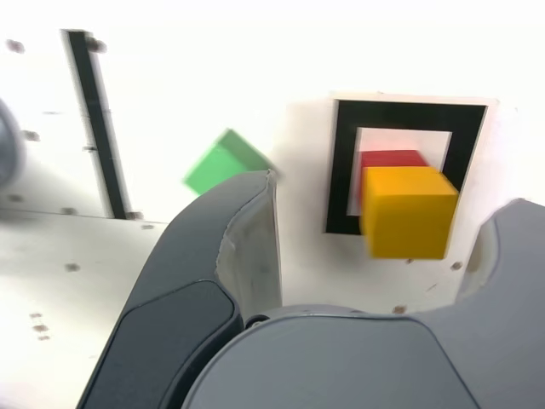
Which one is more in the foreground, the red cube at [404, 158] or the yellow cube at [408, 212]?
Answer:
The yellow cube
